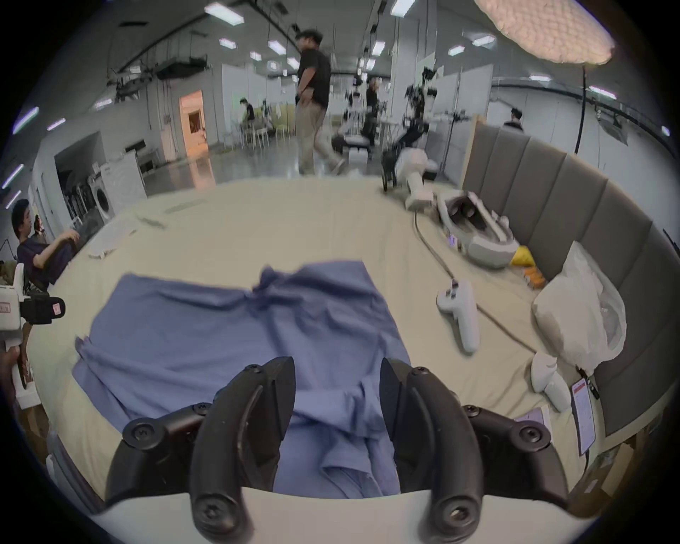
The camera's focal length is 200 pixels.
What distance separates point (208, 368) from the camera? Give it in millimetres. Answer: 220
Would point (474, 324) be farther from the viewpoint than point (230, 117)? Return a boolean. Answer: false
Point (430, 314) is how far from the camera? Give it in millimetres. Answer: 309
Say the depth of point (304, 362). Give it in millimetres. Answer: 237
